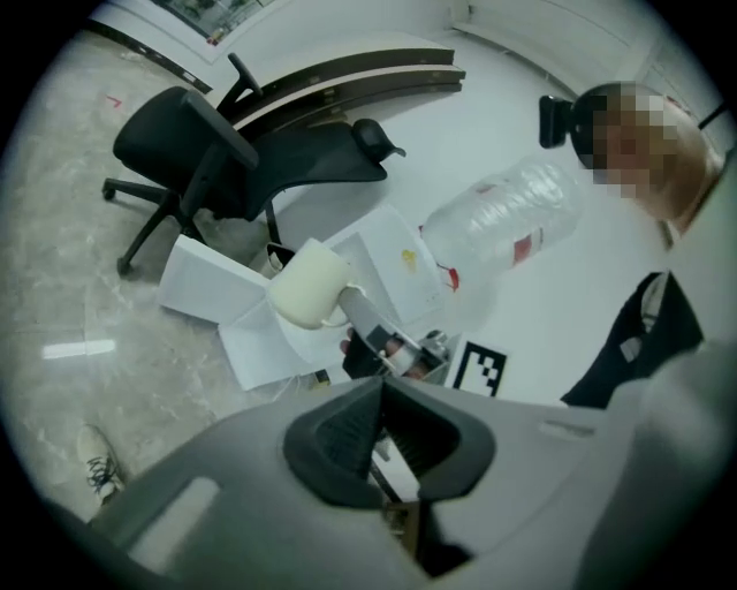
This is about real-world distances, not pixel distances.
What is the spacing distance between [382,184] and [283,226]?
71.8 centimetres

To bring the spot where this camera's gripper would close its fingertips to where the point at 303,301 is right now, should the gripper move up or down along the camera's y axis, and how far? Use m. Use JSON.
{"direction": "up", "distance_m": 0.045}

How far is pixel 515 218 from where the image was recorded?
1.096 ft

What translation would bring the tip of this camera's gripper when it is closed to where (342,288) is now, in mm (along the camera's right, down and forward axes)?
(-44, -59, 83)

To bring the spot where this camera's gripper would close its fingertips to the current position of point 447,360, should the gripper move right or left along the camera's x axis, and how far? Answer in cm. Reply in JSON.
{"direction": "right", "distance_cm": 5.8}

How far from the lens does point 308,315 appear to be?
18.1 cm

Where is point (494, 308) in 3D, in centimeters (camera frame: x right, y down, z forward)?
(53.9, 6.5, 69.1)

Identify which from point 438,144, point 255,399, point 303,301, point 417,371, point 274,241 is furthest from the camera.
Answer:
point 274,241

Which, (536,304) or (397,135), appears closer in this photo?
(536,304)

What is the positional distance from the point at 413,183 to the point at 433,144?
29.9 cm

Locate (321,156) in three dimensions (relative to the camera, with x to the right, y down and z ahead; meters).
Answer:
(-0.212, -0.553, 0.572)

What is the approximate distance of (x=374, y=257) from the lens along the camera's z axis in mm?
371

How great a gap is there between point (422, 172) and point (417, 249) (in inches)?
29.02

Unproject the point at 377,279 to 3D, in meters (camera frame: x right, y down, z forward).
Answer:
(0.005, -0.032, 0.377)

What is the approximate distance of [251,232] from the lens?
972 mm

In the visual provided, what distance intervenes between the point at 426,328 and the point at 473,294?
0.27 m

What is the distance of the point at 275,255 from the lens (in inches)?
33.59

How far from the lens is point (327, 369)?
0.92 metres

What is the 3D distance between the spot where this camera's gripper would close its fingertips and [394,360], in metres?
0.05

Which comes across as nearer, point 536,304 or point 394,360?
point 394,360

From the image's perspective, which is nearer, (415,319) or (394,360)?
(394,360)

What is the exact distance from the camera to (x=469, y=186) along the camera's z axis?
2.395ft

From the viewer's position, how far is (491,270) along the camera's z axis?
39.1 centimetres

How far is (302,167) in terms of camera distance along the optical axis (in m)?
0.53

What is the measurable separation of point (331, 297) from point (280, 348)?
49.1cm

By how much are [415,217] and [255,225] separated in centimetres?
106.2

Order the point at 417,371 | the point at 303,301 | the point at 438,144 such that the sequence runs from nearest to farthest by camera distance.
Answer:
the point at 417,371
the point at 303,301
the point at 438,144
